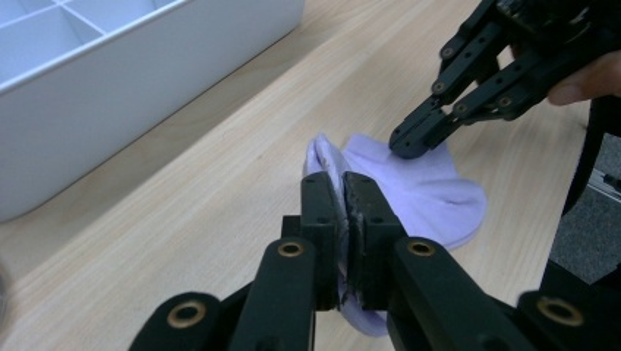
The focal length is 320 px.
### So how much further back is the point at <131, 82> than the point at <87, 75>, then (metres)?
0.024 meters

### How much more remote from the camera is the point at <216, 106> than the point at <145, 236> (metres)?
0.058 meters

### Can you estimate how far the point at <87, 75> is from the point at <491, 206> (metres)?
0.254 meters

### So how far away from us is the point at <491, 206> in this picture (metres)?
0.221 meters

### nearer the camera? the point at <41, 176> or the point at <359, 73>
the point at <41, 176>

